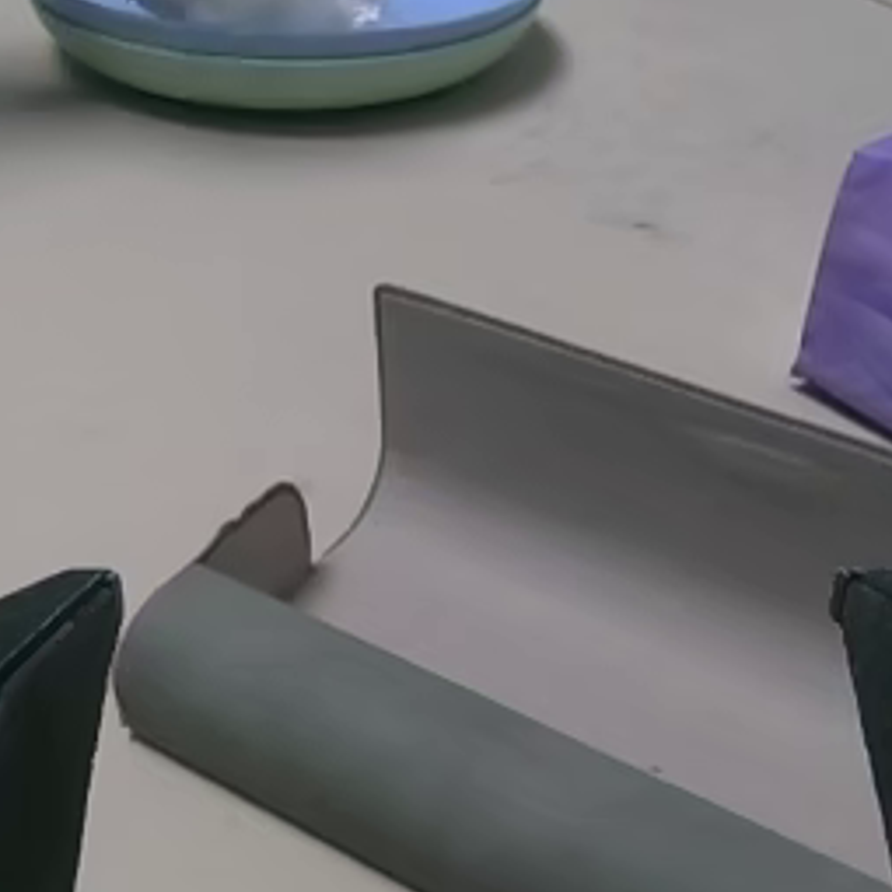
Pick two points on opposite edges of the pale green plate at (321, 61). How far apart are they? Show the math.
Real span ≈ 14.7 cm
Edge pixels: (74, 60), (491, 63)
Apparent span = √((491 - 74)² + (63 - 60)²) = 417 px
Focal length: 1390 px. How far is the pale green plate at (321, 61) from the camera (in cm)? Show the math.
Distance = focal length × real span / apparent span = 1390 × 14.7 / 417 = 49.0 cm
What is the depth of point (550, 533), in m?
0.276
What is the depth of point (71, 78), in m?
0.505
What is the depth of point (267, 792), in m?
0.227
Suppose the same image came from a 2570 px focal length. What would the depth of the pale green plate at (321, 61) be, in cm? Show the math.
Distance = focal length × real span / apparent span = 2570 × 14.7 / 417 = 90.6 cm
